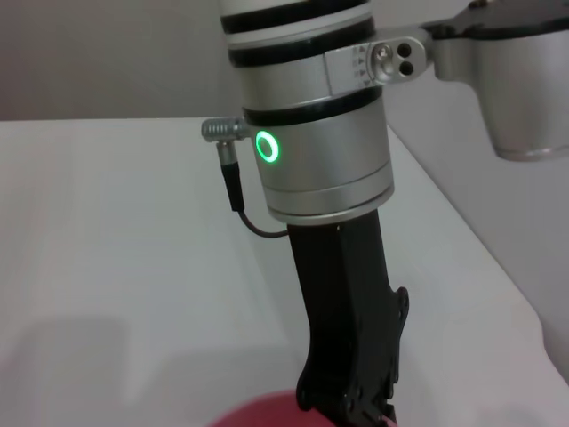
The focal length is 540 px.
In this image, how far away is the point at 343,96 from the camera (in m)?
0.25

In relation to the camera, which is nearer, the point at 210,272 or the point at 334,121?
the point at 334,121

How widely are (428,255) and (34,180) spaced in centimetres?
48.0

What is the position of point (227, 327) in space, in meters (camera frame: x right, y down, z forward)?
(-0.064, 0.114, 0.543)

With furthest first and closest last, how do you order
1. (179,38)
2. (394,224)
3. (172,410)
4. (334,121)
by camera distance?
1. (179,38)
2. (394,224)
3. (172,410)
4. (334,121)

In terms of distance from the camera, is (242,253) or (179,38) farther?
(179,38)

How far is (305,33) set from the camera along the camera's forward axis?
24.2 centimetres

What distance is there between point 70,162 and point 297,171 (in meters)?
0.48

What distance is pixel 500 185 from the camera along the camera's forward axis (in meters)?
0.66

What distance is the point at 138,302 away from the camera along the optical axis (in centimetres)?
54.0

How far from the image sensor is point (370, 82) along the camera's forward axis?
25.2 centimetres

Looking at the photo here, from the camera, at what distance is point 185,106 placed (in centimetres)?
116.9

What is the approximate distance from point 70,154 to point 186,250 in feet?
0.69

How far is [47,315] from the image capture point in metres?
0.52

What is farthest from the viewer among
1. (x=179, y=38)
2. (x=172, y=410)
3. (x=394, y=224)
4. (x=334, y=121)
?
(x=179, y=38)

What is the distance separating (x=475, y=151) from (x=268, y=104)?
1.631 feet

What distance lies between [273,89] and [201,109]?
3.119 ft

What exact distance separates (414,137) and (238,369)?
0.46m

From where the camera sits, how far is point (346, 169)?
26.9 cm

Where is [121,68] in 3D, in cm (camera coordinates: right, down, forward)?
(-34.9, -30.1, 112.0)

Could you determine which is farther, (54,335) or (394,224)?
(394,224)

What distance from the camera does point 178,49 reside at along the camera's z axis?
107.7 cm

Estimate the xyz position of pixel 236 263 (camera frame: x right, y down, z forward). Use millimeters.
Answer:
(-60, 55, 602)
